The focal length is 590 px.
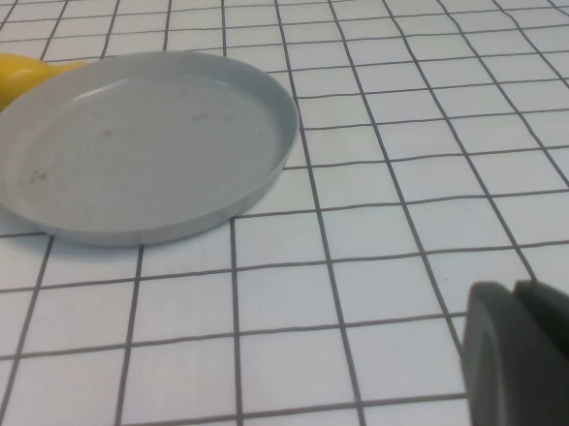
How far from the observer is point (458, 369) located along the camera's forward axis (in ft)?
0.834

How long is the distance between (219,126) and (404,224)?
0.473 feet

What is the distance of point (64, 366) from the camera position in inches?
10.21

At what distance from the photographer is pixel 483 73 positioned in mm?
444

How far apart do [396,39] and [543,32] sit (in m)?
0.121

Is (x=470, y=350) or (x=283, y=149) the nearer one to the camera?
(x=470, y=350)

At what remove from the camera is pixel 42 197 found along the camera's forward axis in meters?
0.341

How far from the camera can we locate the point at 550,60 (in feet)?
1.496

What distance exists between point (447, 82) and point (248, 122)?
154mm

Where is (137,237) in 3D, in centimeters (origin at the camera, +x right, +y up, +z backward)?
(-7.6, -1.3, -30.3)

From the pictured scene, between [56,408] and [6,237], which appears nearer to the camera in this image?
[56,408]

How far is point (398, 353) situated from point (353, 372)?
0.075ft

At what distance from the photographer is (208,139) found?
15.00 inches

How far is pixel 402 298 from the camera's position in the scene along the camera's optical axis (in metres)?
0.284

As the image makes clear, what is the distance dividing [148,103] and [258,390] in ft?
0.789

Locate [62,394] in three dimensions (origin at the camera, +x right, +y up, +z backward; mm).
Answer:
(-93, -76, -249)

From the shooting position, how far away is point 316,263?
30.2cm

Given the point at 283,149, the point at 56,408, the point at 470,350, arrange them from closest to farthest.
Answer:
the point at 470,350, the point at 56,408, the point at 283,149

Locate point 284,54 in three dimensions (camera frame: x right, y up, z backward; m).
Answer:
(0.000, 0.127, -0.472)

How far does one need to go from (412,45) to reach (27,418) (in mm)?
384

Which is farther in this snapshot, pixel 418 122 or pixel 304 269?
pixel 418 122

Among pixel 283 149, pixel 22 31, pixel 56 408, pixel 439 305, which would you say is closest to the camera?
pixel 56 408

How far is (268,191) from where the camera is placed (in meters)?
0.347
